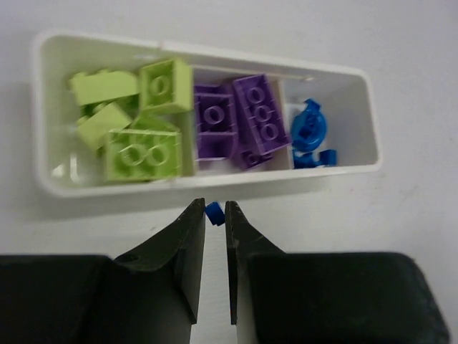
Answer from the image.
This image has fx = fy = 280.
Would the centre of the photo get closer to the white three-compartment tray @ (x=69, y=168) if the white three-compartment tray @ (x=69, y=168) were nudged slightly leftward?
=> no
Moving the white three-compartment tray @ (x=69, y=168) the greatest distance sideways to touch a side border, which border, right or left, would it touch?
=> right
